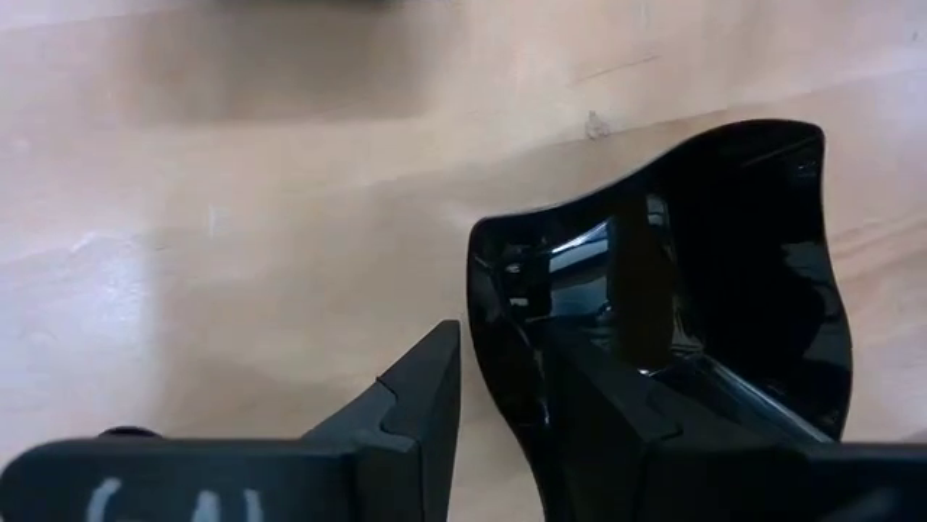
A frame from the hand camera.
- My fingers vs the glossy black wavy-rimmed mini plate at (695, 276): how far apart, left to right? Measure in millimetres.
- Probably 57 mm to the right.
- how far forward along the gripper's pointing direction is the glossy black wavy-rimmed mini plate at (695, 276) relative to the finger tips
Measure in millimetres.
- Close to 31 mm.
